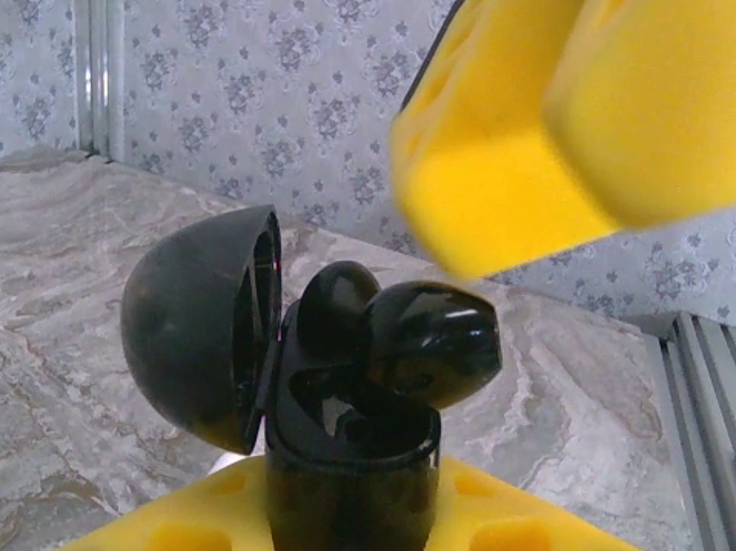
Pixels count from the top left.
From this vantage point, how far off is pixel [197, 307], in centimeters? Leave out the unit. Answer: 7.8
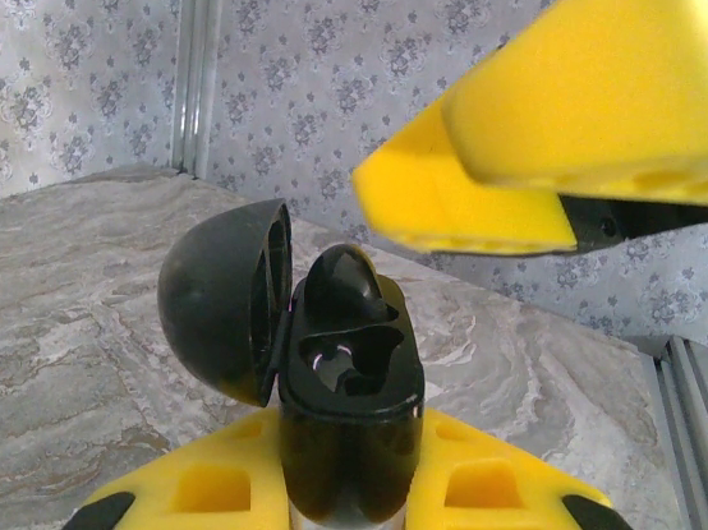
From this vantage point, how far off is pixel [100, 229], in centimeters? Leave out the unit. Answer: 53.0
